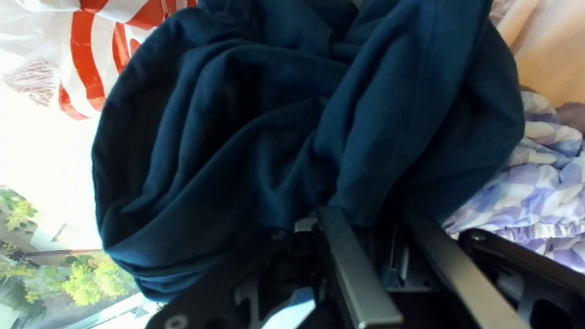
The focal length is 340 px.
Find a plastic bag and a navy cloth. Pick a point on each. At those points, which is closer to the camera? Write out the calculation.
Plastic bag: pixel (71, 40), depth ≈ 37.8 cm
Navy cloth: pixel (240, 81), depth ≈ 17.7 cm
Comparison: 17.7 < 37.8
Closer: navy cloth
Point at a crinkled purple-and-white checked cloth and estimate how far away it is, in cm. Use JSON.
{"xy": [527, 207], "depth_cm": 18.0}
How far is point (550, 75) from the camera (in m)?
0.20
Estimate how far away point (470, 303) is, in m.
0.08
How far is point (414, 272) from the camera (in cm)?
11.8
